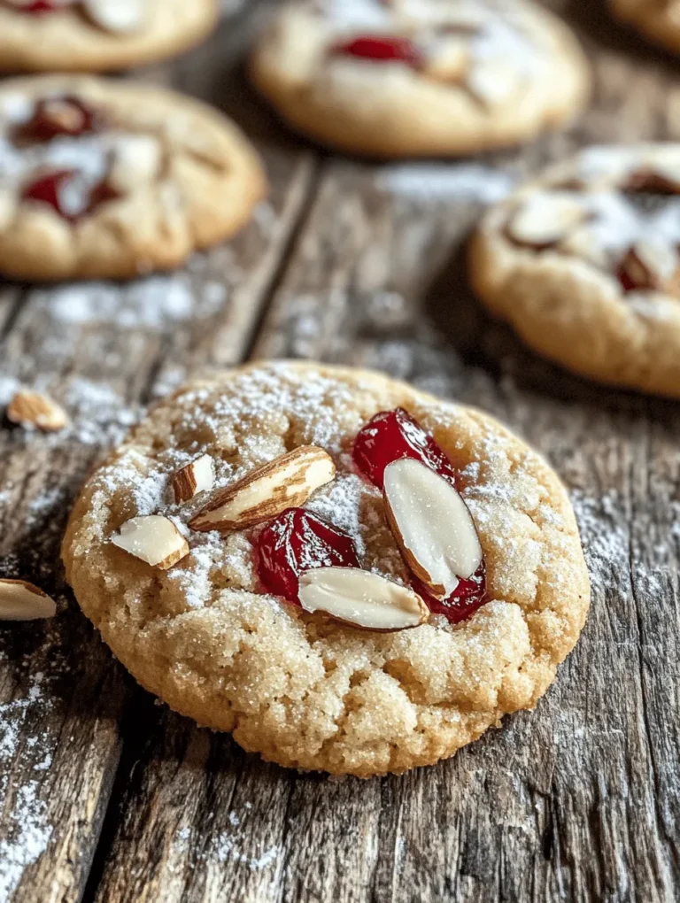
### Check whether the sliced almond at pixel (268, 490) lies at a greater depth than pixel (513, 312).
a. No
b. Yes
a

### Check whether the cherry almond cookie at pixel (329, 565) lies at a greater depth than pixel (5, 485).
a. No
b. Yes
a

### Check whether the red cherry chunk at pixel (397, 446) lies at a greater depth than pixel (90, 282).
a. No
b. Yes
a

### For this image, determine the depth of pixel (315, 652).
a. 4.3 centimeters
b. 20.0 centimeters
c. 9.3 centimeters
b

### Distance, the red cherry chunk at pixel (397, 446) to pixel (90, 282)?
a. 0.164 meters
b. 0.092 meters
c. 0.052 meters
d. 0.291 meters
b

